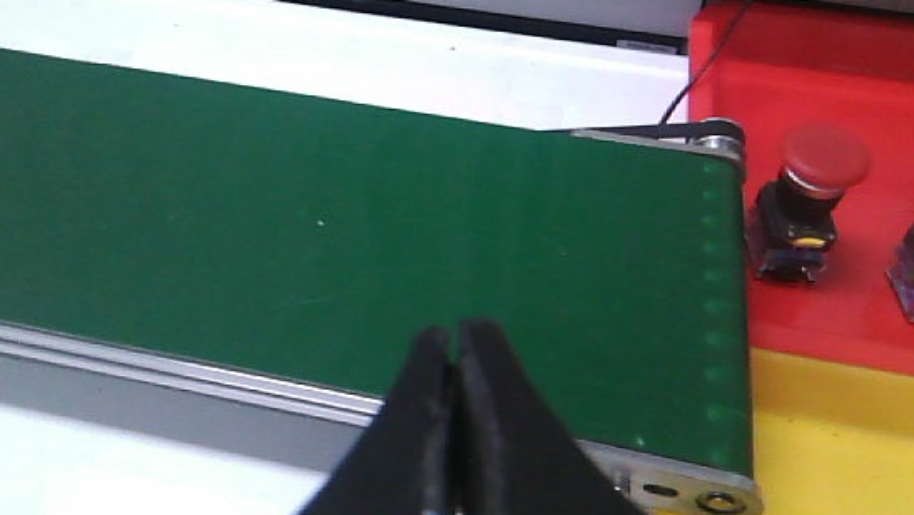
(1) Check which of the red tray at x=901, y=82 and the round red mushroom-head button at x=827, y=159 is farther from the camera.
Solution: The red tray sits farther back.
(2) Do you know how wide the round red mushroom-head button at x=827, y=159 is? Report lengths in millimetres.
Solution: Around 36 mm, I'd say.
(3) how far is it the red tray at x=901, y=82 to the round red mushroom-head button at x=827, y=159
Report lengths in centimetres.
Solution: Looks like 19.5 cm.
